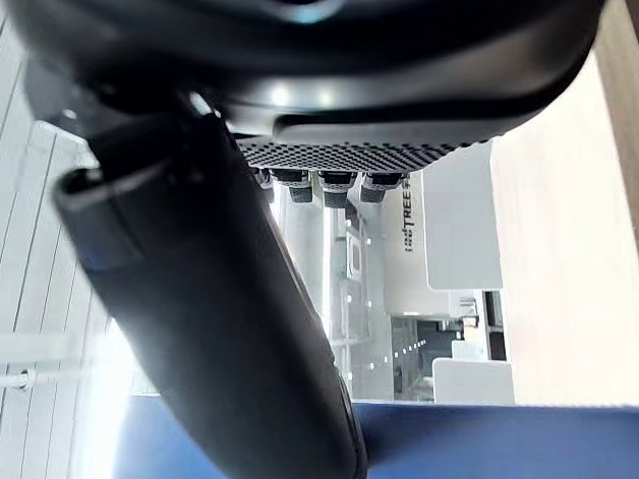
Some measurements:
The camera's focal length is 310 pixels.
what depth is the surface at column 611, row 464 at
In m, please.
0.078 meters
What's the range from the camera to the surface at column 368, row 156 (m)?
0.077 meters
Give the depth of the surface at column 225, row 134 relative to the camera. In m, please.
0.054 meters
